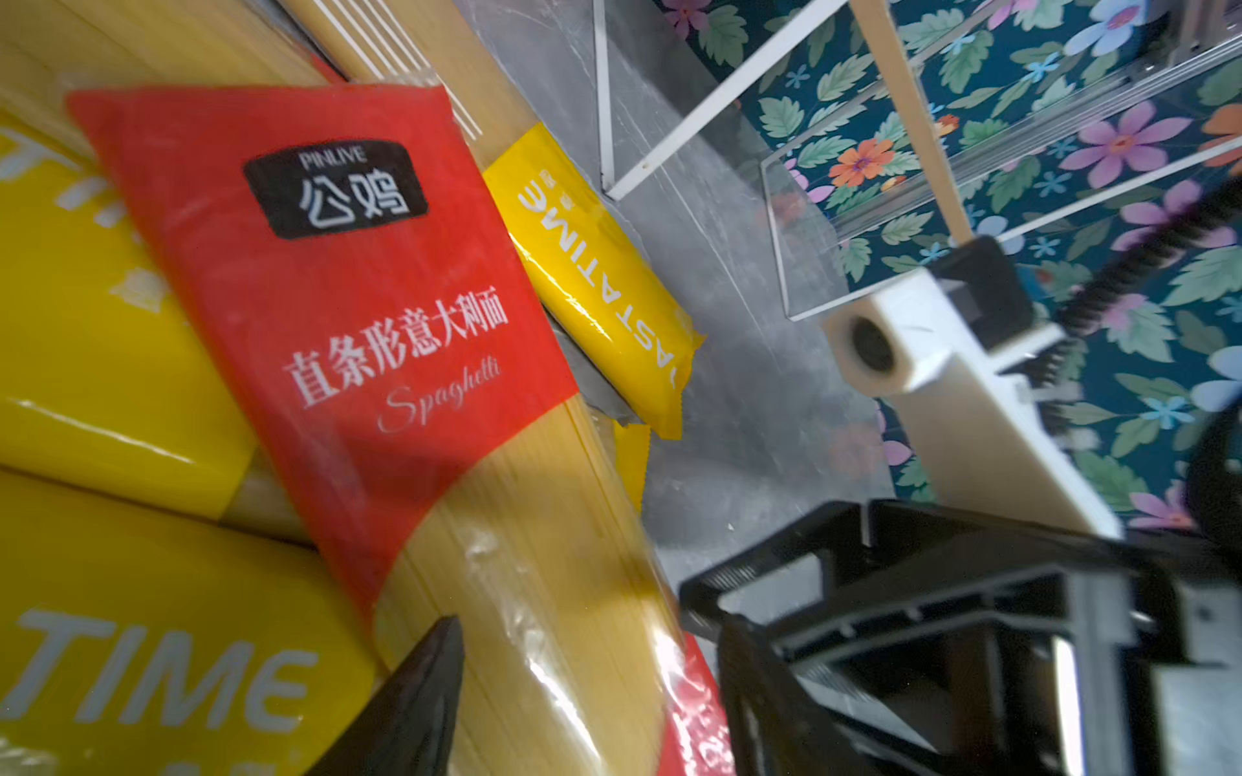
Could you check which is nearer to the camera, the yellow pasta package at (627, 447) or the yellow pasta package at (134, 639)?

the yellow pasta package at (134, 639)

